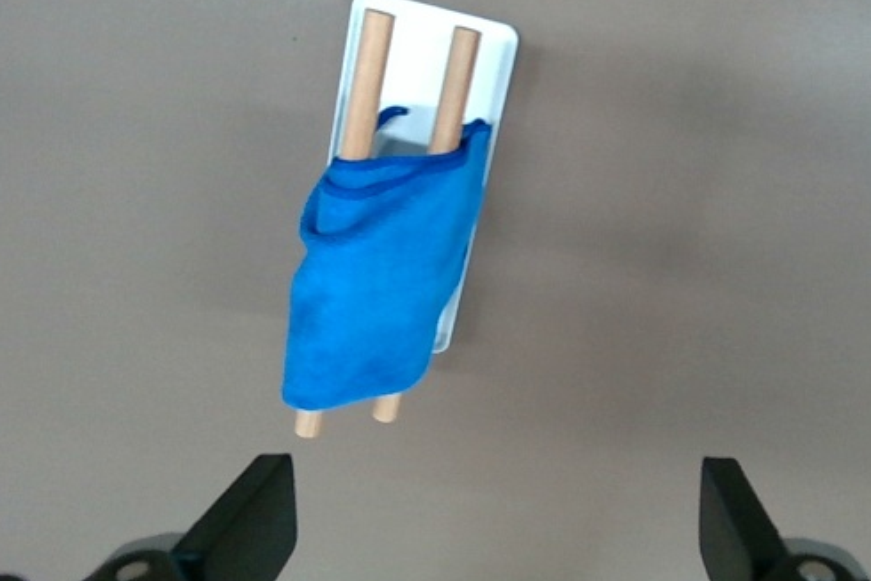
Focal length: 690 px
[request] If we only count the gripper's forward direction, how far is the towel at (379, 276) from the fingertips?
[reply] Approximately 20.1 centimeters.
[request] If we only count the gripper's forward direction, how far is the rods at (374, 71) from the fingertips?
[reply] Approximately 17.3 centimeters.
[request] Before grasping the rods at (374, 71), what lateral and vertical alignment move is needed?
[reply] Left by 6.9 centimeters; up by 12.6 centimeters.
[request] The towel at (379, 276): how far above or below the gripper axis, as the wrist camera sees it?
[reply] Up by 2.5 centimeters.
